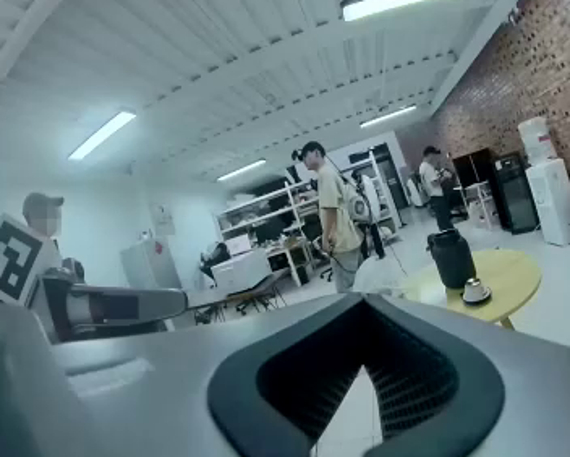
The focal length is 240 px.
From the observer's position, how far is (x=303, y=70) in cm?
276.4

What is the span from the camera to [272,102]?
349.3 centimetres

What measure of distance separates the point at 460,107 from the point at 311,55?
104.89 inches

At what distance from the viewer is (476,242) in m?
2.600

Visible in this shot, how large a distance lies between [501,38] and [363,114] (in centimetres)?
291.8

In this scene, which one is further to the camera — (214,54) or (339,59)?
(339,59)

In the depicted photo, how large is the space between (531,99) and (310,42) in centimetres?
241.7

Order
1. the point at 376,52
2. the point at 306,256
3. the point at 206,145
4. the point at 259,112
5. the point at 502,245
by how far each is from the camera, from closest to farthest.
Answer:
the point at 502,245
the point at 376,52
the point at 259,112
the point at 206,145
the point at 306,256

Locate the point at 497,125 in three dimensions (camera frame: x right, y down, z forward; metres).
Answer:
(2.721, -1.304, 2.172)

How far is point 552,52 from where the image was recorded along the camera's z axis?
2.817ft

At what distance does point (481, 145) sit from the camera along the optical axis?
2.763m

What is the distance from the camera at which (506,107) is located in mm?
1852

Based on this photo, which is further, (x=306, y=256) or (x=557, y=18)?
(x=306, y=256)

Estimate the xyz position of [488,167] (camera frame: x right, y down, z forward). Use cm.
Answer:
(282.6, -79.4, 256.3)

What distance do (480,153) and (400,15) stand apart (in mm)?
2308

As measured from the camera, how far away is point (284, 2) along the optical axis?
1.622 metres

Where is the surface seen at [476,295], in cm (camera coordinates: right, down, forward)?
(52.4, 22.0, 55.3)

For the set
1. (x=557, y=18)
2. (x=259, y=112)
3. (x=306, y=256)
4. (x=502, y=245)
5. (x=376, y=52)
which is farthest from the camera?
(x=306, y=256)

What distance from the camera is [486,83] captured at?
2020 mm

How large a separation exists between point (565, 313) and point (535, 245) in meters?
1.231

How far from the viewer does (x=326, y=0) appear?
1.610 m

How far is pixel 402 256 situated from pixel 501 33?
3.368 metres

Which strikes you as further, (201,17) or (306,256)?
(306,256)
